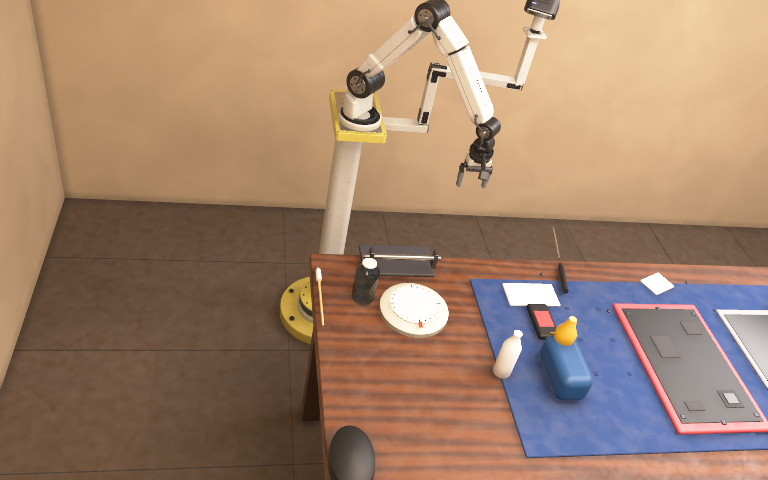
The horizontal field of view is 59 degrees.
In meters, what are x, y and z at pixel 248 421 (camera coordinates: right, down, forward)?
(-0.484, 0.648, 2.449)

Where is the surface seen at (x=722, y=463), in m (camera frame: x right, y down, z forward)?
(0.846, 0.559, 1.714)

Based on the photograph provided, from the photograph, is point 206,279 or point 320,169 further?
point 320,169

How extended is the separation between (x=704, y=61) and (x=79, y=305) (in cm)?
291.5

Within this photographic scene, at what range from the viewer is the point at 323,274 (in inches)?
78.11

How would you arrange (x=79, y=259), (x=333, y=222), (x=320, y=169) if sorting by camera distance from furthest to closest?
1. (x=320, y=169)
2. (x=79, y=259)
3. (x=333, y=222)

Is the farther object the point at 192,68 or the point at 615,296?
the point at 192,68

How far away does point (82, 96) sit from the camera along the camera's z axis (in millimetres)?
2848

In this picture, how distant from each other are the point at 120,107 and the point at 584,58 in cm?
202.7

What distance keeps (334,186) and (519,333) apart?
38.66 inches

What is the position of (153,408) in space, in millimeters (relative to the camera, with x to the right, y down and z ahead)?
(-816, 596, 2426)

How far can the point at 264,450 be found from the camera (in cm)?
237.4

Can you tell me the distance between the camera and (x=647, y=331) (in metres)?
1.992

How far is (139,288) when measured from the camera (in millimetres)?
2832

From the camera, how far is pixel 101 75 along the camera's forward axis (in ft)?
9.178

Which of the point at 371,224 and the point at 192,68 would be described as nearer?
the point at 192,68

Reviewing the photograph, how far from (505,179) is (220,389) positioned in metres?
1.749

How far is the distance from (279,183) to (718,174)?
229.6cm

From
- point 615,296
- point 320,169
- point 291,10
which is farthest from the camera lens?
point 320,169

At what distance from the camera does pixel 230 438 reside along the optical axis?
2387 millimetres

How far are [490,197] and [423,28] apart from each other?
5.830 feet

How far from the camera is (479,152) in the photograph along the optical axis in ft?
6.371

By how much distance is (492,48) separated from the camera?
9.688 ft
